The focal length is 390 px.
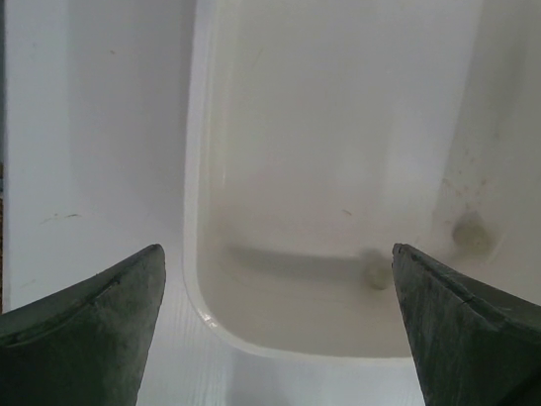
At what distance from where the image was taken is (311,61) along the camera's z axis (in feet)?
1.07

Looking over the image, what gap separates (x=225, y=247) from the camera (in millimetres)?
347

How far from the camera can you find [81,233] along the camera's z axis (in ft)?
1.08

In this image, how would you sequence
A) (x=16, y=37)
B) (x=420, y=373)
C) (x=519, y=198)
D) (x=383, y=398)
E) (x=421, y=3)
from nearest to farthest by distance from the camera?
1. (x=420, y=373)
2. (x=16, y=37)
3. (x=421, y=3)
4. (x=519, y=198)
5. (x=383, y=398)

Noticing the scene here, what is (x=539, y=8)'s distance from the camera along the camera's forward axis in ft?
1.15

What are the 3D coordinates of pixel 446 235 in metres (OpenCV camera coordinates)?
(0.181, 0.033, 0.387)

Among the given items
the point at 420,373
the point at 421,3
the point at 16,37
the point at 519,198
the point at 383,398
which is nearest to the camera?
the point at 420,373

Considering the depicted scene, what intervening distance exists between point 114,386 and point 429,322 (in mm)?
90

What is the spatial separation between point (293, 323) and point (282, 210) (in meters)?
0.10

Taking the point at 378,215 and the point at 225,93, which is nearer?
the point at 225,93

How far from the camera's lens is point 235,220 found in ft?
1.14

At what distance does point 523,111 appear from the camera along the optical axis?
36.8cm

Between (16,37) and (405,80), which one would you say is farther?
(405,80)

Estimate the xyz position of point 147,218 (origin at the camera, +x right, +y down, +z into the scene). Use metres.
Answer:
(-0.105, 0.013, 0.334)

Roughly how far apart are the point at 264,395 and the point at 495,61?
1.314 feet

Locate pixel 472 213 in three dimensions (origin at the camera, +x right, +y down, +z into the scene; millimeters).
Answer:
(208, 11, 387)

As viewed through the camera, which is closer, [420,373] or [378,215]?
[420,373]

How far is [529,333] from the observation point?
2.56 inches

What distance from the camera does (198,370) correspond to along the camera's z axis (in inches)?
14.80

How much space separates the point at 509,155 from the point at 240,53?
0.28 m

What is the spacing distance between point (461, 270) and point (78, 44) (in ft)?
1.34

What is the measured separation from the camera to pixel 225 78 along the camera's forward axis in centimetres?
31.8

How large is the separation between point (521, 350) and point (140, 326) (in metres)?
0.10
